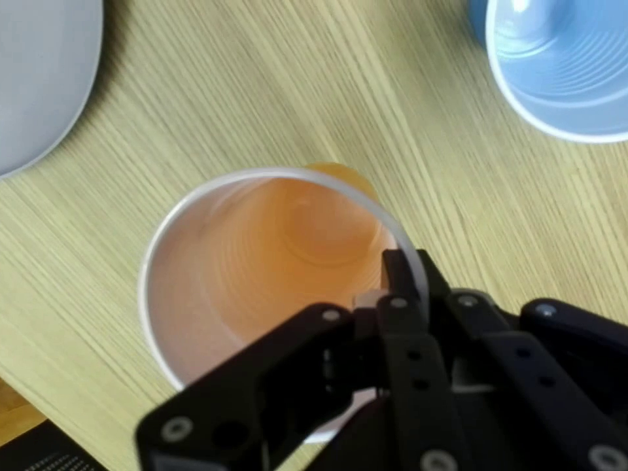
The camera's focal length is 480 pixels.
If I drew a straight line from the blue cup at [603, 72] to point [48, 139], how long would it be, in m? 0.317 metres
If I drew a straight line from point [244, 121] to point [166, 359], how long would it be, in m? 0.185 metres
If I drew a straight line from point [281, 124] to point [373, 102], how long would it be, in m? 0.058 metres
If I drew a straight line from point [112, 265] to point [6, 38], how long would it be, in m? 0.156 metres
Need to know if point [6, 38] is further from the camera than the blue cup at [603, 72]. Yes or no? yes
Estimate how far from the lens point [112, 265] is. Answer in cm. 35.0 centimetres
